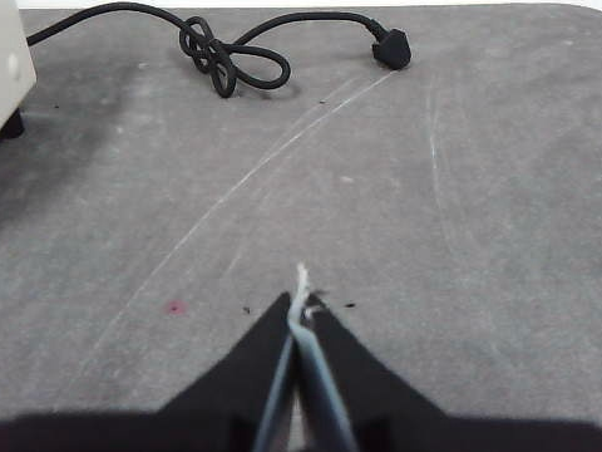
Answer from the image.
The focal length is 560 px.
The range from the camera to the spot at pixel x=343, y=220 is 13.4 in.
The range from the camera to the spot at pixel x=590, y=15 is 25.5 in.
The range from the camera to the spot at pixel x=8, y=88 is 14.9 in.
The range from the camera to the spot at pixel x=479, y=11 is 26.0 in.
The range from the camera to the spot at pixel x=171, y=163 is 15.4 in.
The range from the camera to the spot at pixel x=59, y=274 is 11.9 in.
